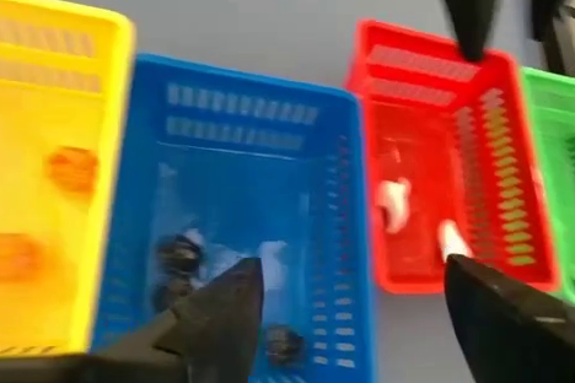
Query: Is the blue basket located at (246,238) inside 20 cm of the manipulator's finger tips? Write 1 for yes and 0 for no.
Result: 1
